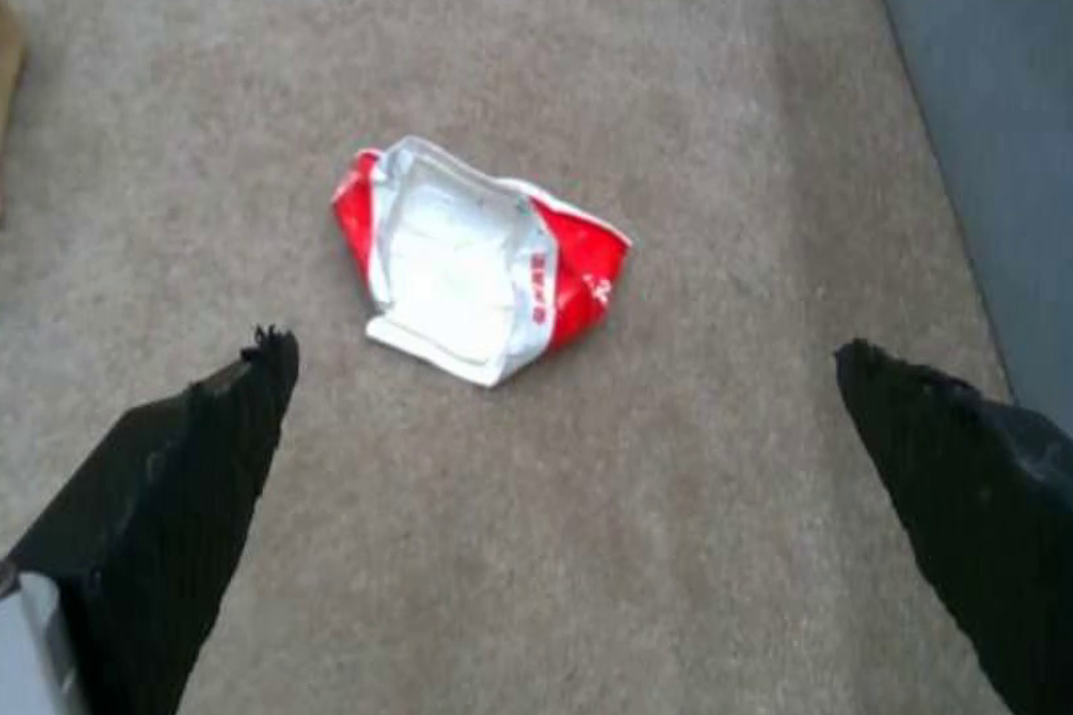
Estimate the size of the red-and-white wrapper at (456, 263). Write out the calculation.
True size ~ 14.0 cm
Opposite edges: (335, 210), (594, 324)
Size in the image = sqrt((594 - 335)**2 + (324 - 210)**2) = 283 px
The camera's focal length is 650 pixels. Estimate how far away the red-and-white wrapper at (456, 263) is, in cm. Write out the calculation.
Distance = focal length * true size / size in the image = 650 * 14.0 / 283 = 32.2 cm
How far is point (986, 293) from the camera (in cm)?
40.7
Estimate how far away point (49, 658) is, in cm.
6.4
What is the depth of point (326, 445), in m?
0.295
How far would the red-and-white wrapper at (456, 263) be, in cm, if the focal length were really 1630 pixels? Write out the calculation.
Distance = focal length * true size / size in the image = 1630 * 14.0 / 283 = 80.6 cm
